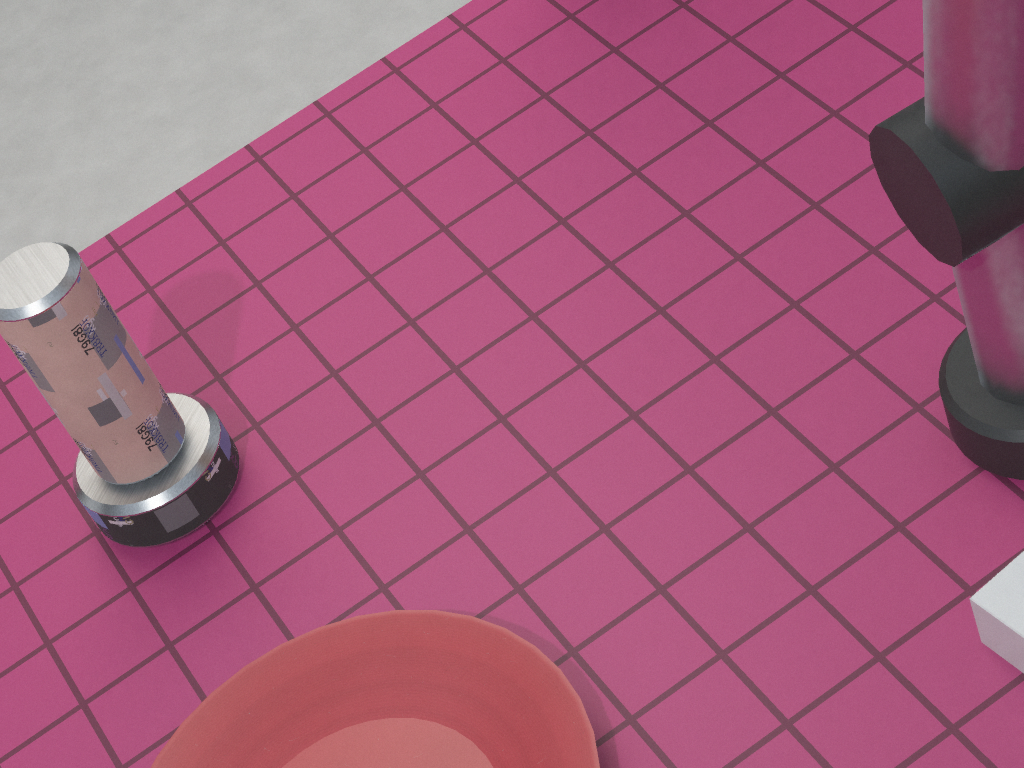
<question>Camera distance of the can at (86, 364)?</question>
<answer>110.2 cm.</answer>
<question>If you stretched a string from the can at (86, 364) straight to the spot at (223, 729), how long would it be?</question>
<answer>19.3 cm.</answer>
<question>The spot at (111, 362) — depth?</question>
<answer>111.2 cm.</answer>
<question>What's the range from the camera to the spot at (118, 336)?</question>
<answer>111.6 cm.</answer>
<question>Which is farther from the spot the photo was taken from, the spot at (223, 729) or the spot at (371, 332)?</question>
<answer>The spot at (371, 332).</answer>
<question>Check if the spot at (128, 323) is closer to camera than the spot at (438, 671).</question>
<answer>No.</answer>
